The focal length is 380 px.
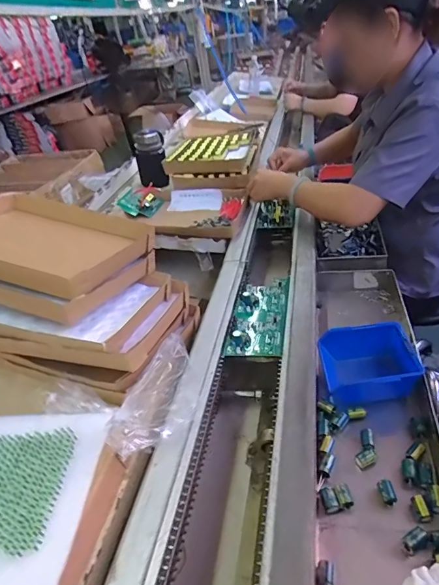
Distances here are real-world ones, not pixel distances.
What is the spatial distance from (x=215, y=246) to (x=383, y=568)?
0.750m

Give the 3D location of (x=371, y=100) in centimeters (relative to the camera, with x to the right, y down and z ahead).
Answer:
(37.5, -46.8, 94.1)

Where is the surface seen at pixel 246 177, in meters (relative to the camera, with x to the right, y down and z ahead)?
(0.082, -0.323, 1.117)

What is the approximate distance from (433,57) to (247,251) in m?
0.565

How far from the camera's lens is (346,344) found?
0.613 meters

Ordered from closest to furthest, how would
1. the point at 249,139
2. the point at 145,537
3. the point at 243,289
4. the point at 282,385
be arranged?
1. the point at 145,537
2. the point at 282,385
3. the point at 243,289
4. the point at 249,139

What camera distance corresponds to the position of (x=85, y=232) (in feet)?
2.528

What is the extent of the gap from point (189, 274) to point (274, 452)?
0.618 meters

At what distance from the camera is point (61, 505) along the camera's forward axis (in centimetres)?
41.7

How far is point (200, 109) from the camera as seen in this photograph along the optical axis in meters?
2.291

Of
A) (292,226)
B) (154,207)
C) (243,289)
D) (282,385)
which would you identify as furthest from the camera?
(154,207)

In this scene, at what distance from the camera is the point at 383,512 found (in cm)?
41.7

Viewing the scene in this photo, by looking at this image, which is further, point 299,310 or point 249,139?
point 249,139

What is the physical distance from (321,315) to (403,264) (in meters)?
0.364

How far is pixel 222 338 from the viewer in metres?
0.658

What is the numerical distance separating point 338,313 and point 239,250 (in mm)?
278

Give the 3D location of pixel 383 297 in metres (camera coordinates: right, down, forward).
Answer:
(0.339, 0.010, 0.757)

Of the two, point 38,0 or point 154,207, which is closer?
point 154,207

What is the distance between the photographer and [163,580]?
37.3 cm

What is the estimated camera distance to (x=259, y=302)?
723 mm

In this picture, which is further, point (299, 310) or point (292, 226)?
point (292, 226)

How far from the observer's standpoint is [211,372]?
59.1cm

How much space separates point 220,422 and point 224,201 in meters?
0.689
